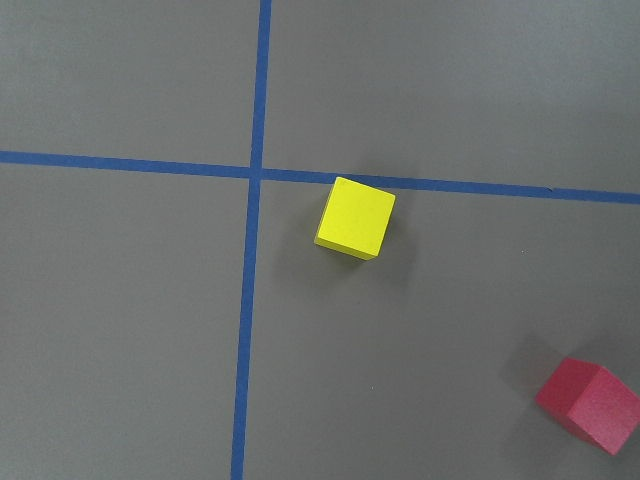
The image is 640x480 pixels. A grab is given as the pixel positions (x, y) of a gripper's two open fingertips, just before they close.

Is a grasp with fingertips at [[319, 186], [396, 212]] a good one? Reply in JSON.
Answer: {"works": true}

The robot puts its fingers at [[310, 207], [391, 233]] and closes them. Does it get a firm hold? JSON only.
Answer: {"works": true}

